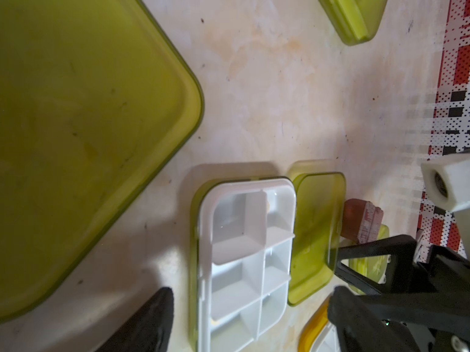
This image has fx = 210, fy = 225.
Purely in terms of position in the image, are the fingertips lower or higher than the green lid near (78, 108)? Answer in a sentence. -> In the image, the fingertips appear lower than the green lid near (78, 108).
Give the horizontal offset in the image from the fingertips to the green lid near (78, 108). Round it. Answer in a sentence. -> The side-to-side move that centers the gripper on the green lid near (78, 108) is 6 cm to the left.
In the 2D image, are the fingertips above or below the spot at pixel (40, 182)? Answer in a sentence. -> The fingertips appear below the spot at pixel (40, 182) in the 2D image.
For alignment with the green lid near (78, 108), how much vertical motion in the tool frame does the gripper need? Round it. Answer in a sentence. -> The vertical component of the green lid near (78, 108)'s offset from the gripper axis, in the wrist image, is 8 cm up.
